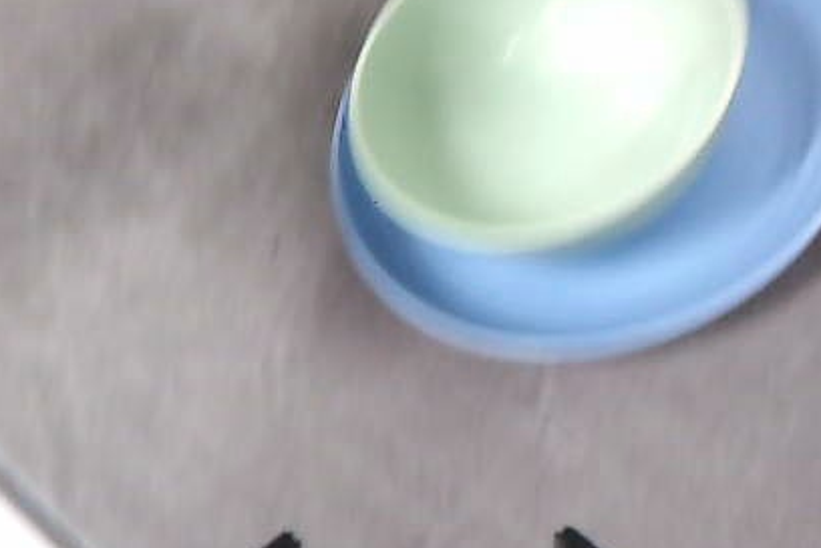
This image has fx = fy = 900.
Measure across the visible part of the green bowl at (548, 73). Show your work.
Real span ≈ 13.5 cm
Opposite edges: (355, 73), (739, 73)
Apparent span = 739 − 355 = 384 px
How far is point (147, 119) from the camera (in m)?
0.452
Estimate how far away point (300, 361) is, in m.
0.371
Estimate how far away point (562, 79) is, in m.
0.359
